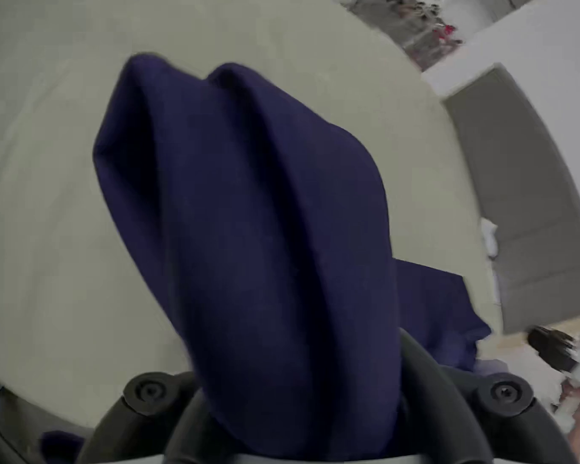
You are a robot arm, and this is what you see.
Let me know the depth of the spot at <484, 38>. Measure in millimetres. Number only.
769
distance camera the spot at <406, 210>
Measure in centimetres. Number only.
41.6
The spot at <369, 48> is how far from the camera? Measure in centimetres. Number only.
58.8
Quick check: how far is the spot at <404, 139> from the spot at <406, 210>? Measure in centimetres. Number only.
21.3
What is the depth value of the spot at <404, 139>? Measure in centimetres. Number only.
50.8
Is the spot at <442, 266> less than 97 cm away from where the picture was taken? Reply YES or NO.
YES.
